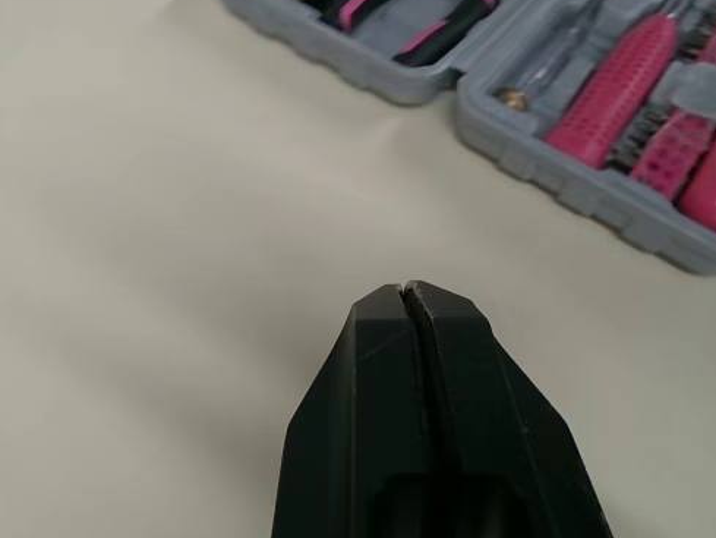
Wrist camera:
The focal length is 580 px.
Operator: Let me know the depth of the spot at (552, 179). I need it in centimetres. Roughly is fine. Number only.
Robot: 21
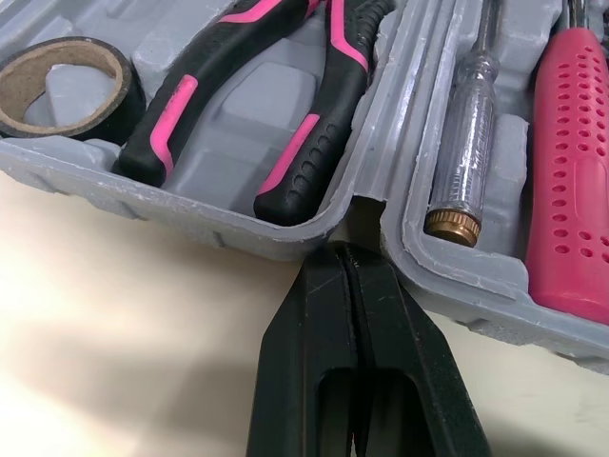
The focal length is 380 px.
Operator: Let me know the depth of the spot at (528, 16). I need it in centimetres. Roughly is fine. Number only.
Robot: 13
